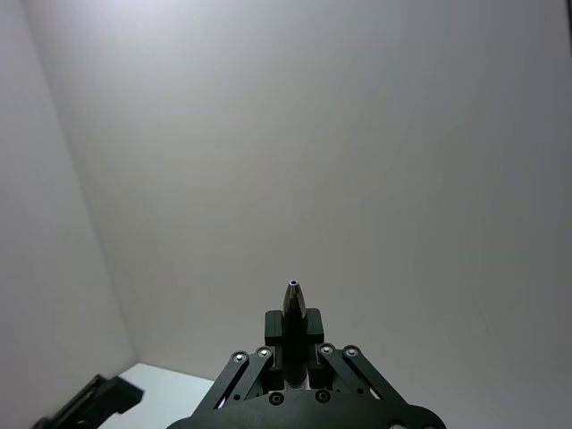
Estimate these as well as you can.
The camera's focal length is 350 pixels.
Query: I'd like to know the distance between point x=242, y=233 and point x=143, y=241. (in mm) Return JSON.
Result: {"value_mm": 321}
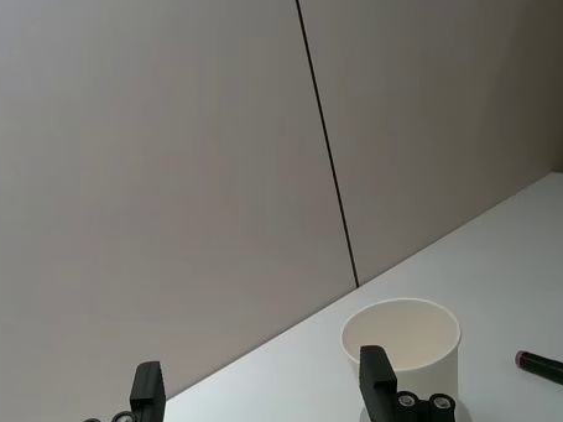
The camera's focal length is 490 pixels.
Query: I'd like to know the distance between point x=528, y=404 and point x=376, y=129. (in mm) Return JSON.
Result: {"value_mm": 335}
